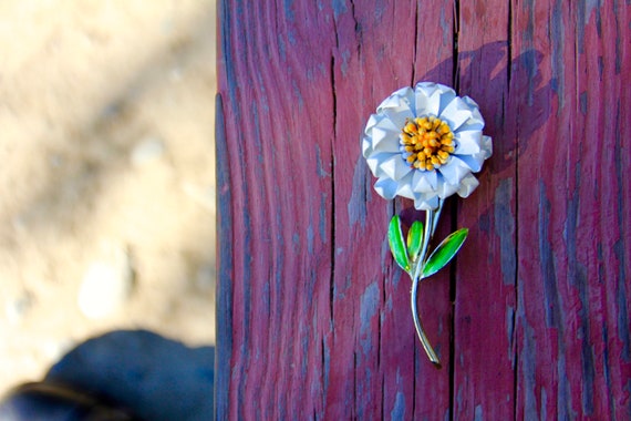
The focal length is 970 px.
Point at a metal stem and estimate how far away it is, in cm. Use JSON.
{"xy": [419, 277], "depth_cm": 26.6}
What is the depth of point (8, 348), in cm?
38.1
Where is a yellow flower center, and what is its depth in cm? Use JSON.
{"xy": [426, 143], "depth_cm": 26.1}
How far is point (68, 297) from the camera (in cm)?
38.2
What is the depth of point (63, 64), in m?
0.395
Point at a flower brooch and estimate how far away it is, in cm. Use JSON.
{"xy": [424, 173], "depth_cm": 26.2}
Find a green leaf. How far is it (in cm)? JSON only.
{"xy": [397, 243], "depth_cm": 26.7}
